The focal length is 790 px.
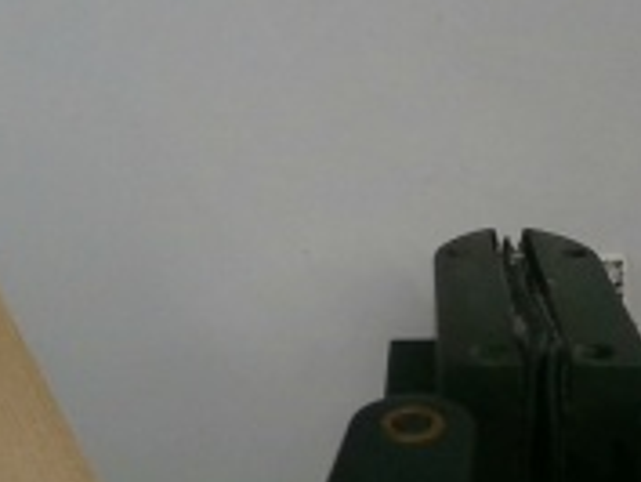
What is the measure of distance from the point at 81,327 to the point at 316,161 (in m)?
0.050

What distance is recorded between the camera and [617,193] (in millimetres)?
132

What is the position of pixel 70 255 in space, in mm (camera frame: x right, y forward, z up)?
(-44, 151, -3)

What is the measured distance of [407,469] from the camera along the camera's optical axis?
64mm

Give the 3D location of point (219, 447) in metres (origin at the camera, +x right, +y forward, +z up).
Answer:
(-0.016, 0.131, -0.034)

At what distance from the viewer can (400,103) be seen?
0.485 feet

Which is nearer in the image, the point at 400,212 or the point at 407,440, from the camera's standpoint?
the point at 407,440

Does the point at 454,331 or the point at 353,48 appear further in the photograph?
the point at 353,48

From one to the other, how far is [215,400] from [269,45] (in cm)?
7.0

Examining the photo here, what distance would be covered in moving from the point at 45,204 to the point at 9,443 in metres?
0.045

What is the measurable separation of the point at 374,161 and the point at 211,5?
0.050m

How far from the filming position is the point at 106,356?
14.2 cm

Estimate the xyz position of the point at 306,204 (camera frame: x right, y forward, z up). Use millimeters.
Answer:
(-2, 144, 6)

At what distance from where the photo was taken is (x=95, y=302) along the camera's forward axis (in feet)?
0.479

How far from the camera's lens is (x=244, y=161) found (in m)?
0.150

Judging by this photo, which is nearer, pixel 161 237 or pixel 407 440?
pixel 407 440

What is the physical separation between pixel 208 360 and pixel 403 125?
55 millimetres

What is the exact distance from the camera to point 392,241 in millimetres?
138

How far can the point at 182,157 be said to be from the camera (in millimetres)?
153

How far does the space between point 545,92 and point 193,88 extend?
68mm

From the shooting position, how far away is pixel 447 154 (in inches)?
5.57
